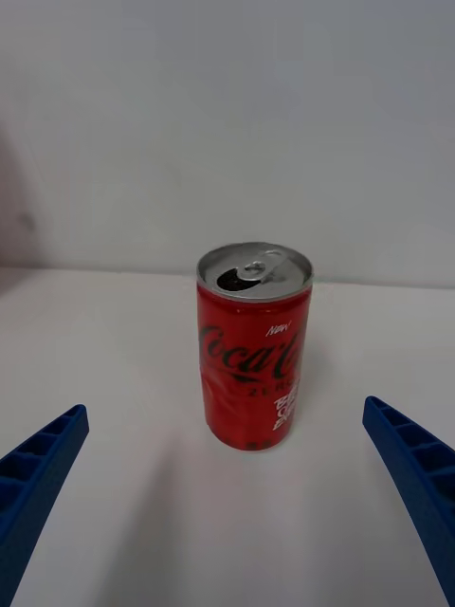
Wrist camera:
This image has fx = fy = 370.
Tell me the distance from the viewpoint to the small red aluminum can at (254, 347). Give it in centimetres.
15.9 cm

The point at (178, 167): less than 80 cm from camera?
Yes

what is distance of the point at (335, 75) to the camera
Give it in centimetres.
26.2 cm

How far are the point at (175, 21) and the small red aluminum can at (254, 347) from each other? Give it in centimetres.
24.2 cm

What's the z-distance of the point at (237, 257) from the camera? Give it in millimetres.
179 mm

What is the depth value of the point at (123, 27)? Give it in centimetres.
26.2 cm

